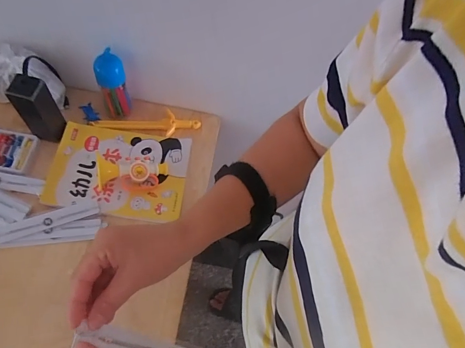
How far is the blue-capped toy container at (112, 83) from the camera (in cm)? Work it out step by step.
Opposite edges: (105, 48), (124, 118)
Actual size ≈ 14.0 cm
Size in the image = √((124 − 105)² + (118 − 48)²) = 73 px
Focal length ≈ 330 px
Depth = focal length × actual size ÷ size in the image = 330 × 14.0 ÷ 73 = 63.3 cm
